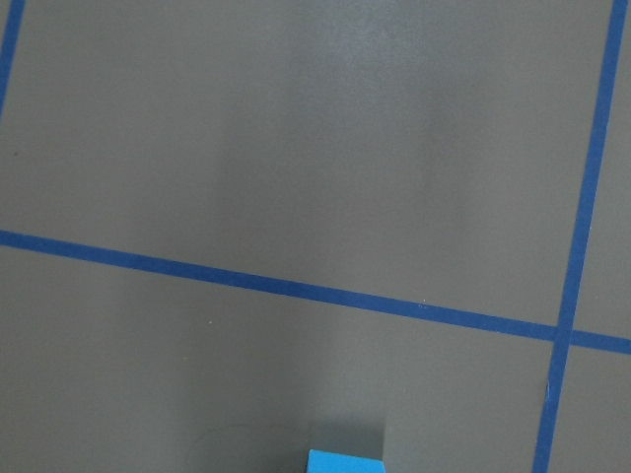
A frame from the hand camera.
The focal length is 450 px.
The picture puts the point at 364,283 at a depth of 30.4 cm.
distance from the point at 464,300 to the point at 364,283 is roughly 6.8 cm
The picture puts the point at 557,39 at a depth of 30.4 cm.
From the viewpoint of this photo, the point at 319,121 is 30.5 cm away.
